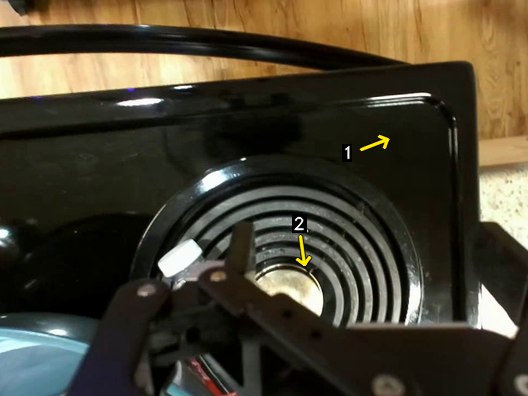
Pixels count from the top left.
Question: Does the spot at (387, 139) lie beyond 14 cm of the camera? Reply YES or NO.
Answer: YES

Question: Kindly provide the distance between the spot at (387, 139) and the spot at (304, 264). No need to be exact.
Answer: 12 cm

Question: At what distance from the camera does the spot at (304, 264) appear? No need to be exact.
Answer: 32 cm

